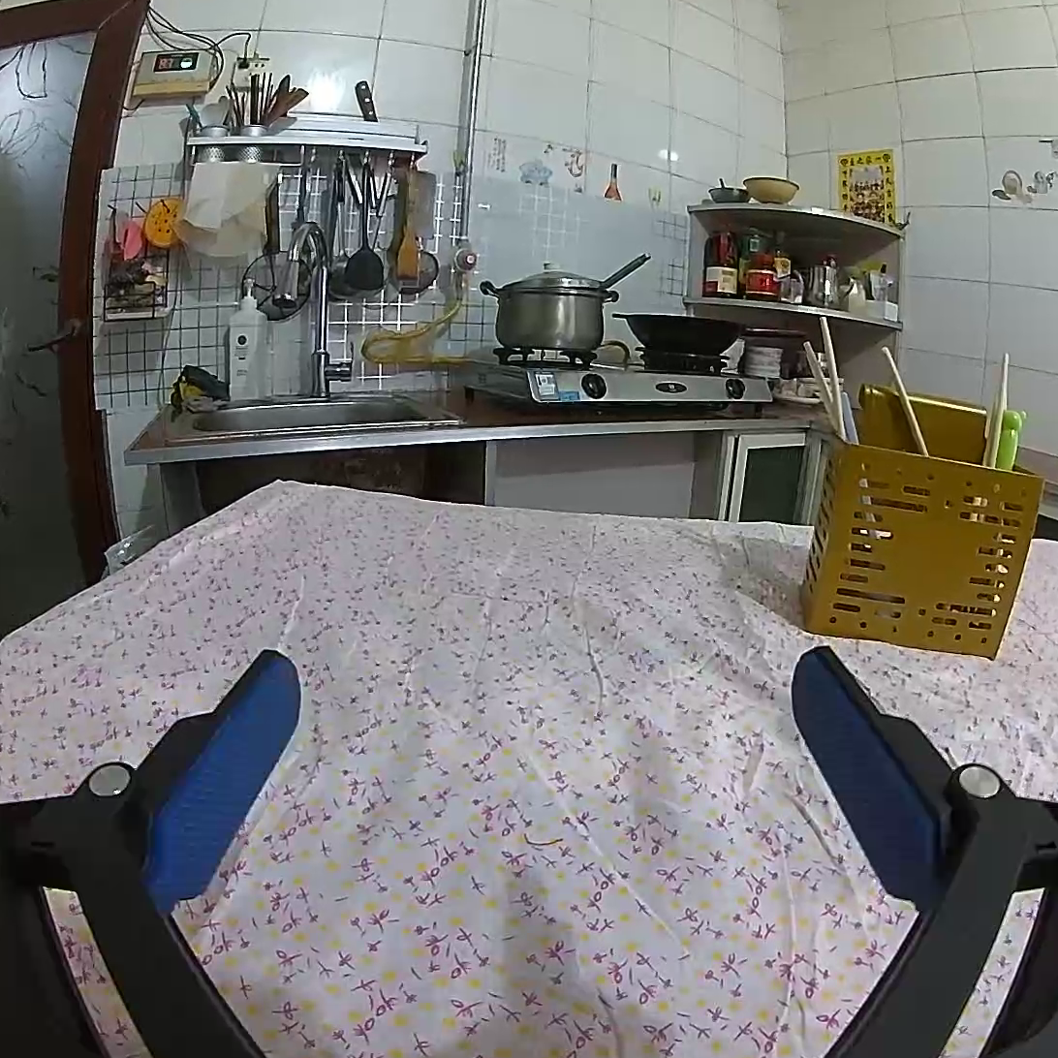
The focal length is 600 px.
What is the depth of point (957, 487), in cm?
31.4
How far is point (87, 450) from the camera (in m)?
1.15
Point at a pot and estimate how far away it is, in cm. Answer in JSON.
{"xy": [544, 310], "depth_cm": 124.4}
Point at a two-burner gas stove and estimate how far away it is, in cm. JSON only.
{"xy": [518, 376], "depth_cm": 116.9}
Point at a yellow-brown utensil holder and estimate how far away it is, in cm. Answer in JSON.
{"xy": [921, 546], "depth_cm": 32.9}
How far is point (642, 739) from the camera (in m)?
0.26
